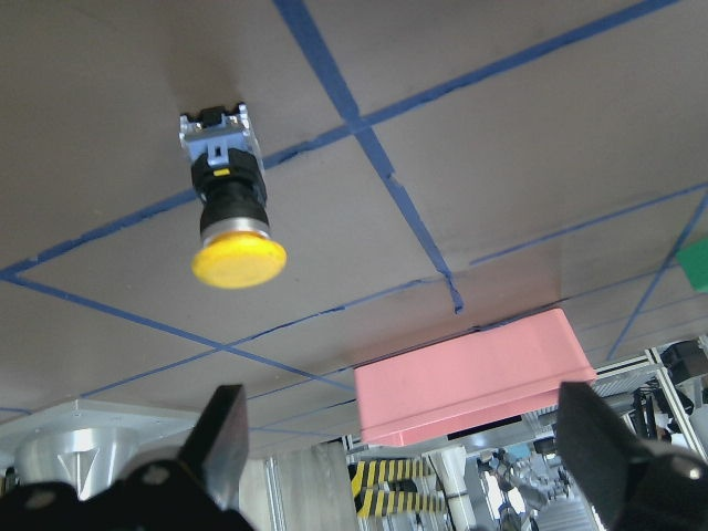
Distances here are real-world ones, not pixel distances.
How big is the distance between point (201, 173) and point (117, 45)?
56 millimetres

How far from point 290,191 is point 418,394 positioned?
46.2 centimetres

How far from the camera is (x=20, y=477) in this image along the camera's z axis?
636mm

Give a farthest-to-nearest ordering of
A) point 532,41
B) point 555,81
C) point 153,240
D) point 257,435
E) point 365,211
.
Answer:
point 257,435
point 365,211
point 153,240
point 555,81
point 532,41

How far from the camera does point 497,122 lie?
0.937 feet

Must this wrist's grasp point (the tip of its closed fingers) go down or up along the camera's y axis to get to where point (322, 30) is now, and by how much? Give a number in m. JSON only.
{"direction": "up", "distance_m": 0.131}

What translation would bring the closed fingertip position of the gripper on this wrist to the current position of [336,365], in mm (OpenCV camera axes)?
(-47, 99, 544)

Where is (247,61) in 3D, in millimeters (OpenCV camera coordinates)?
(-47, -83, 211)

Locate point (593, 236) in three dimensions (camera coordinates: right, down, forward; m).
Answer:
(0.213, -0.026, 0.478)

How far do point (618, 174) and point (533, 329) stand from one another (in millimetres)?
343

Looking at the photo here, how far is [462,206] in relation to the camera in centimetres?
36.7

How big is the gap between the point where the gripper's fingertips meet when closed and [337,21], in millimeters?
142

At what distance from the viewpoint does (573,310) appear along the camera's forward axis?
71.2cm

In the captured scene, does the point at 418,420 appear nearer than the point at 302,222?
No

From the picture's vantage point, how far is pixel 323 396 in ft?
2.835

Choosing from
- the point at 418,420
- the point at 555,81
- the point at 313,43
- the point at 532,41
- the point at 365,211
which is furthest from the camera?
the point at 418,420

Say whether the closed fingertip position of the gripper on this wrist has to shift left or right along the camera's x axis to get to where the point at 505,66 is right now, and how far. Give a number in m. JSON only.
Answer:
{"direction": "right", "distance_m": 0.056}

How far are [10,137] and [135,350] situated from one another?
0.299m

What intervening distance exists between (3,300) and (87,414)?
300 millimetres

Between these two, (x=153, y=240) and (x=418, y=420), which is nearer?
(x=153, y=240)

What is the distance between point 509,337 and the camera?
686 mm

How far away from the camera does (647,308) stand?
2.669ft

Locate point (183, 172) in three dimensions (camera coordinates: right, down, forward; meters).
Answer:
(-0.092, -0.047, 0.266)

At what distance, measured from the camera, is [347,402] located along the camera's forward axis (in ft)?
3.132

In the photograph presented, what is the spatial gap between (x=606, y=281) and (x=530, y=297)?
98 mm

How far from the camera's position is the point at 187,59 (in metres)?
0.203

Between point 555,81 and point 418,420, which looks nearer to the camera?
point 555,81
